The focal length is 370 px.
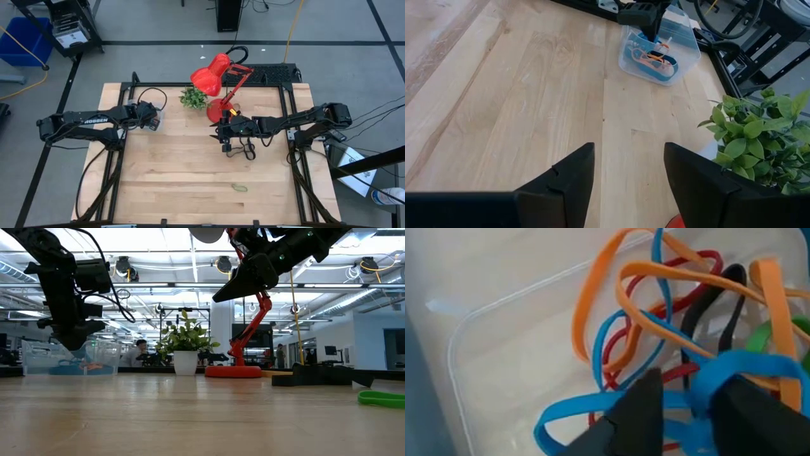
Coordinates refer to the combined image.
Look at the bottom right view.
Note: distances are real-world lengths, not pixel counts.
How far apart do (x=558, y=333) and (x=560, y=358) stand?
0.01m

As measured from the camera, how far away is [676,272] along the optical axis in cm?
13.0

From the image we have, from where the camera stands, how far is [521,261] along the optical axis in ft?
0.60

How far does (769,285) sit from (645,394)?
0.214ft

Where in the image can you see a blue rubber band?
(742, 364)

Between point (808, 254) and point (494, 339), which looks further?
point (494, 339)

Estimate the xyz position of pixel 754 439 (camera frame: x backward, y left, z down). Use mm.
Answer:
(-69, -28, 19)

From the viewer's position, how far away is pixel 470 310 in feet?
0.62

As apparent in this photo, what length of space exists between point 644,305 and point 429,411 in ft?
0.37

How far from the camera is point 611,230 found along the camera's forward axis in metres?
0.17

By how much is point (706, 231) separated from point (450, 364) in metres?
0.14

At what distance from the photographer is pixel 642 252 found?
16.8cm

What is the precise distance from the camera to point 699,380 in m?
0.10

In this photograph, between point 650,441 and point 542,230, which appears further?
point 542,230

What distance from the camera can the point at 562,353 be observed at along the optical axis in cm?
17.4

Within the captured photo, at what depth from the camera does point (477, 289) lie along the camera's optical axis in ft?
0.62

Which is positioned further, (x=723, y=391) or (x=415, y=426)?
(x=415, y=426)

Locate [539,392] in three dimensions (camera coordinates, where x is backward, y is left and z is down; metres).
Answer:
(-0.176, 0.030, 0.023)
